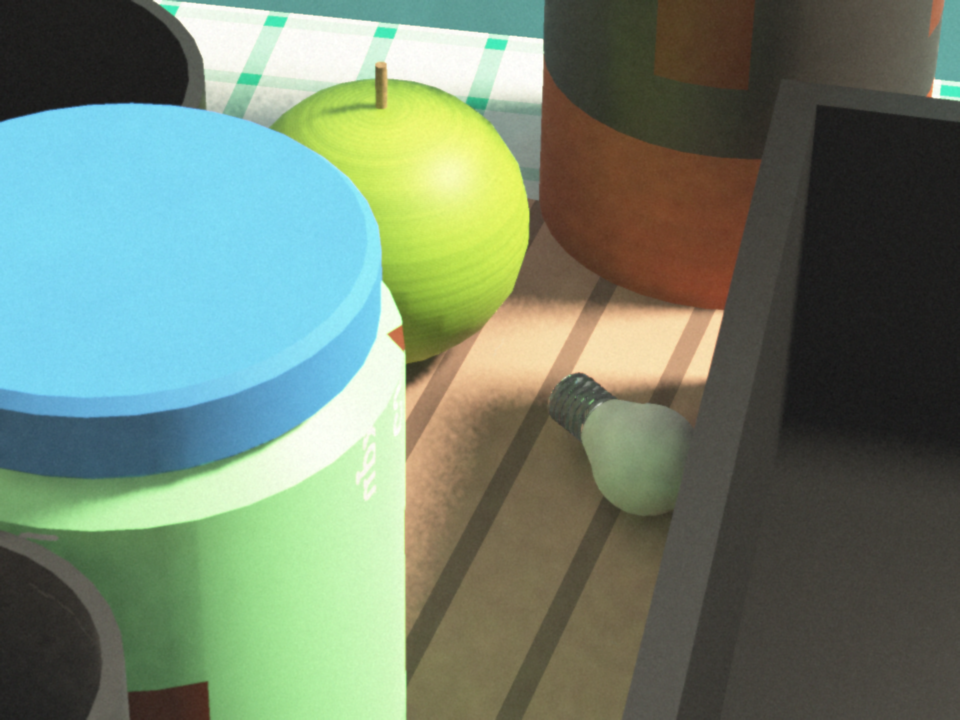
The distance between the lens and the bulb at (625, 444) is 0.588 m.
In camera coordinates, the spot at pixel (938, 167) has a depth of 0.589 m.
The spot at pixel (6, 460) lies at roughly 0.428 m from the camera.
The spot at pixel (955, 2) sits 1.080 m from the camera.
